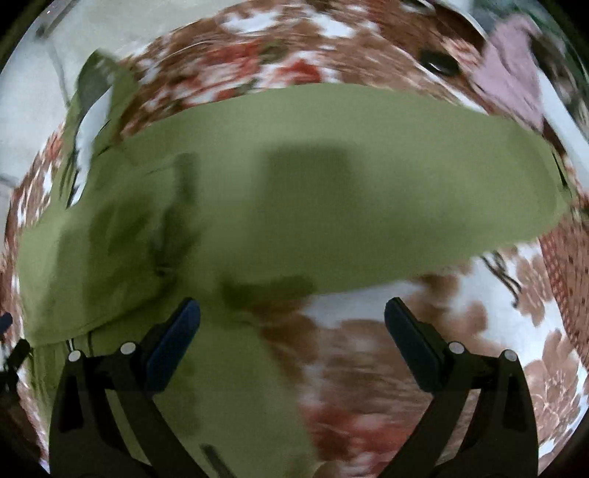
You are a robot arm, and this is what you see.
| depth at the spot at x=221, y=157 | 235 mm |
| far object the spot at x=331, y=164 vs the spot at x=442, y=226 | the spot at x=331, y=164 |
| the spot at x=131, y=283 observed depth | 196 mm |
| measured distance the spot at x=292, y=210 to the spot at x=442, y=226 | 150 mm |
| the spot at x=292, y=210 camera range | 213 mm |
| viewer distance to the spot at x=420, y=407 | 133 mm |
